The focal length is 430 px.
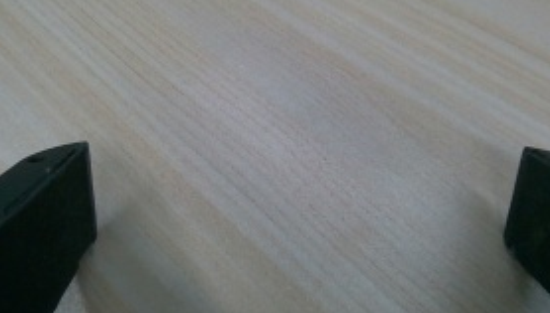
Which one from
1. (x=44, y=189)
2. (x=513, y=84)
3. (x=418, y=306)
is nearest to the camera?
(x=44, y=189)

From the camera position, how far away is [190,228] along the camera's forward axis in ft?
0.327

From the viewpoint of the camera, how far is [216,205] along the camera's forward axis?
0.334ft

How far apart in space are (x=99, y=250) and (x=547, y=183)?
0.297ft

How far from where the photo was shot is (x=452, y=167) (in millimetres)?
108

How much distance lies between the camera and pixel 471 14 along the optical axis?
0.127m

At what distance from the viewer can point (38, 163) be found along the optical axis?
0.069 m

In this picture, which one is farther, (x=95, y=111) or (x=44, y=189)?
(x=95, y=111)

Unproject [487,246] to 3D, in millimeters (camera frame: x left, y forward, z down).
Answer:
(-48, 101, 20)

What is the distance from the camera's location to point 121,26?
121 millimetres

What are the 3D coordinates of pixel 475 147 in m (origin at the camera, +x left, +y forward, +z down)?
(-0.050, 0.110, -0.002)

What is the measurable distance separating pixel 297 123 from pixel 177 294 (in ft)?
0.163

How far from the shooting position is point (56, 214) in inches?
2.59

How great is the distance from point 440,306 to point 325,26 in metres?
0.078

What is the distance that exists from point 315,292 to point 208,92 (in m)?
0.056

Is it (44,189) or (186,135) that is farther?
(186,135)

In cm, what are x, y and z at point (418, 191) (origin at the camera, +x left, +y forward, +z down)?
(-3.4, 10.5, 0.8)

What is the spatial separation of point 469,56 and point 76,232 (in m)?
0.109

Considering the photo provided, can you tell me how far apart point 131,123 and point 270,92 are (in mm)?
37

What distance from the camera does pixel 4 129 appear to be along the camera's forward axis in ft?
0.351

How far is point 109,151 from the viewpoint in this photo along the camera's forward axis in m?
0.106

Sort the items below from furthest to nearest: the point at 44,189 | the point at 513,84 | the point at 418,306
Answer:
the point at 513,84 > the point at 418,306 > the point at 44,189
